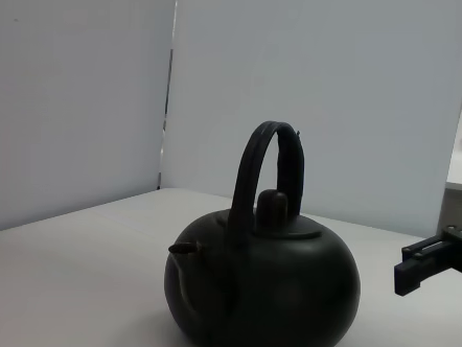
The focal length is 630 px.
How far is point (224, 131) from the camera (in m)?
0.922
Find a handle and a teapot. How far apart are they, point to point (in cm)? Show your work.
Handle: at (290, 159), depth ≈ 44.9 cm
Teapot: at (261, 284), depth ≈ 38.7 cm
Gap in the image plane ≈ 8.4 cm
Depth gap = 44.9 - 38.7 = 6.2 cm
Distance = √(gap in the image plane² + depth gap²) = √(8.4² + 6.2²) = 10.4 cm
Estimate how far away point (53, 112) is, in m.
0.708
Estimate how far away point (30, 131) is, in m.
0.679
